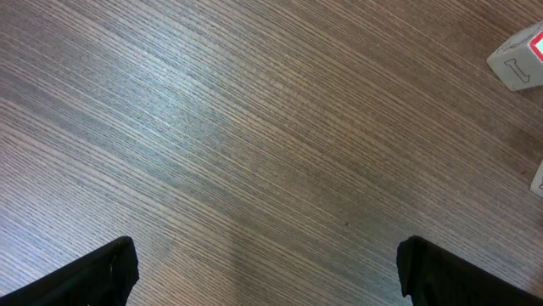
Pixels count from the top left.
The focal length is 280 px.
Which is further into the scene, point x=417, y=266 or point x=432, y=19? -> Point x=432, y=19
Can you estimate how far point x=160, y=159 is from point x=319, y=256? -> 129 millimeters
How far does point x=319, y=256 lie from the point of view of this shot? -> 193 millimeters
